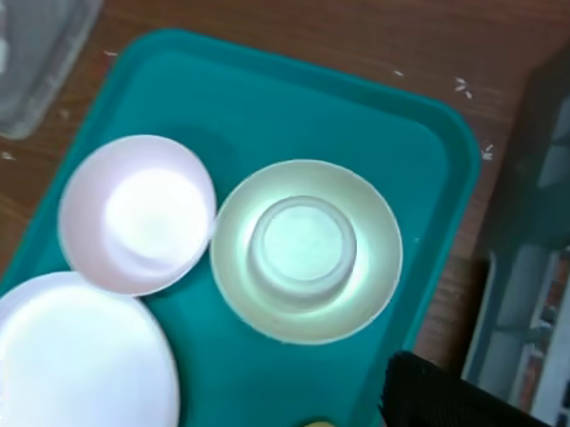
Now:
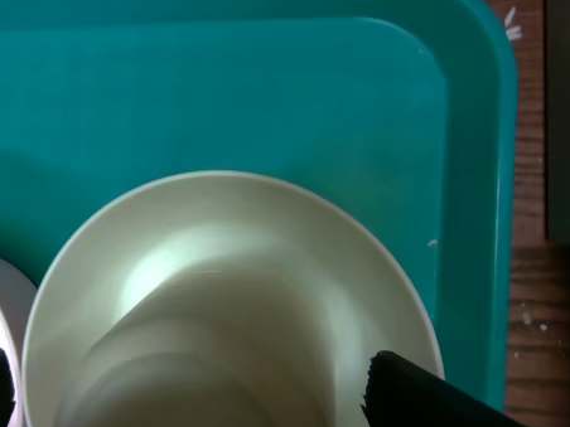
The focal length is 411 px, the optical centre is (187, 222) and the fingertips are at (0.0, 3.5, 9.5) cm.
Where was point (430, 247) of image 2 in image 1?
[415, 241]
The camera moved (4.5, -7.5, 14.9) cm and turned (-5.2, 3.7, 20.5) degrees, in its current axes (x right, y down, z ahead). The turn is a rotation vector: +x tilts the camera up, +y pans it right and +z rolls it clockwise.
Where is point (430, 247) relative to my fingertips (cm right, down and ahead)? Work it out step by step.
In image 1: (415, 241)
Lens distortion: small
With the camera's turn undone = (415, 241) rotated by (5.2, -3.7, -20.5) degrees = (370, 130)
Shift in y = 130 - 247 = -117 px
Pixels from centre = 130 - 222 = -92 px
Depth = (focal length × move down - pixels from centre × move ahead) / shift = (411 × (-7.5) - (-92) × 14.9) / (-117) = (-3082.5 - (-1370.8)) / (-117) = -1711.7 / (-117) = 14.6 cm
Right of the camera = (x - centre x) × depth / focal length = (430 - 187) × 14.6 / 411 = 8.6 cm
Down from the camera = (y - centre y) × depth / focal length = (247 - 222) × 14.6 / 411 = 0.9 cm
From the fingertips = (right, down, depth) - fingertips = (8.6, 0.9, 14.6) - (0.0, 3.5, 9.5) = (8.6, -2.6, 5.1) cm
Is that point where the fingertips would close? no
